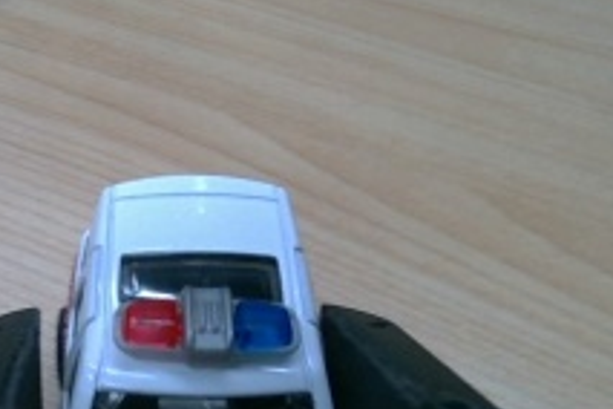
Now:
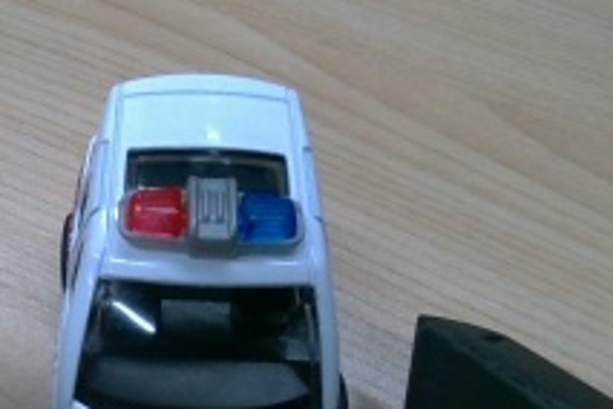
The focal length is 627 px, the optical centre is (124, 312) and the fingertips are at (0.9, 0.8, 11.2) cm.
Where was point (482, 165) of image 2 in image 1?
[485, 265]
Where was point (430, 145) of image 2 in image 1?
[430, 245]
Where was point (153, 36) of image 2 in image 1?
[145, 134]
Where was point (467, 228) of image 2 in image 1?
[473, 337]
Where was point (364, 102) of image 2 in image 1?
[360, 200]
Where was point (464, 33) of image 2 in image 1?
[459, 121]
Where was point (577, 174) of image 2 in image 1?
[585, 272]
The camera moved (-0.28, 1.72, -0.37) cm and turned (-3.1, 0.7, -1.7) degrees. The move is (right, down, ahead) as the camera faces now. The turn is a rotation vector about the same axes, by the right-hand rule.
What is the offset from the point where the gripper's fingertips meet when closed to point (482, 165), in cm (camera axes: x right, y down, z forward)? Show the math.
Match in image 1: (485, 265)
Lens distortion: small
With the camera's turn undone = (485, 265) rotated by (3.1, -0.7, 1.7) degrees = (478, 242)
Parallax in y = 242 - 165 = 77 px
Pixels from centre = 242 - 312 = -70 px
Depth = (focal length * move down - pixels from centre * move ahead) / parallax = (627 * 1.72 - (-70) * (-0.37)) / 77 = (1078.44 - 25.9) / 77 = 1052.54 / 77 = 13.7 cm
Right of the camera = (x - centre x) * depth / focal length = (482 - 124) * 13.7 / 627 = 7.8 cm
Down from the camera = (y - centre y) * depth / focal length = (165 - 312) * 13.7 / 627 = -3.2 cm
From the fingertips = (right, down, depth) - fingertips = (7.8, -3.2, 13.7) - (0.9, 0.8, 11.2) = (6.9, -4.0, 2.5) cm
Would the fingertips close on that exact spot? no
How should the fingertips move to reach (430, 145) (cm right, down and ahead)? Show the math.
Match in image 1: (430, 245)
Lens distortion: small
With the camera's turn undone = (430, 245) rotated by (3.1, -0.7, 1.7) degrees = (425, 220)
Parallax in y = 220 - 145 = 75 px
Pixels from centre = 220 - 312 = -92 px
Depth = (focal length * move down - pixels from centre * move ahead) / parallax = (627 * 1.72 - (-92) * (-0.37)) / 75 = (1078.44 - 34.04) / 75 = 1044.4 / 75 = 13.9 cm
Right of the camera = (x - centre x) * depth / focal length = (430 - 124) * 13.9 / 627 = 6.8 cm
Down from the camera = (y - centre y) * depth / focal length = (145 - 312) * 13.9 / 627 = -3.7 cm
From the fingertips = (right, down, depth) - fingertips = (6.8, -3.7, 13.9) - (0.9, 0.8, 11.2) = (5.9, -4.5, 2.7) cm
Would the fingertips close on that exact spot? no
